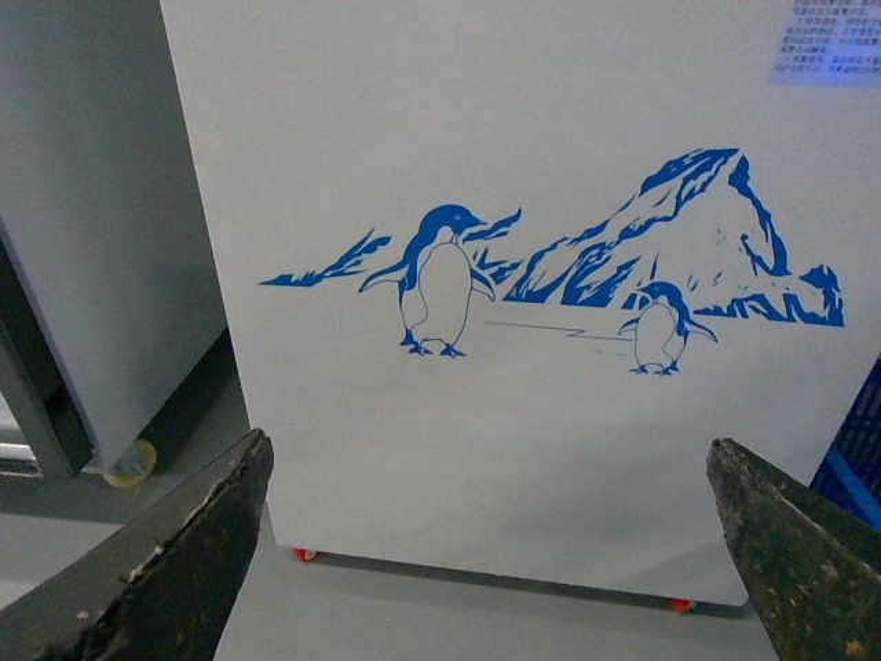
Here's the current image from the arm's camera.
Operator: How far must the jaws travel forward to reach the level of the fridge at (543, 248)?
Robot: roughly 26.8 cm
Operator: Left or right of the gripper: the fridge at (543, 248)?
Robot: right
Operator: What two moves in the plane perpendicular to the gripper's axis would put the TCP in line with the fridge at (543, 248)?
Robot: 6.0 cm right, 6.3 cm down
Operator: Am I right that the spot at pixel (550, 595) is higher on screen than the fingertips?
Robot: no
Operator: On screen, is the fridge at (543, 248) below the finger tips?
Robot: no
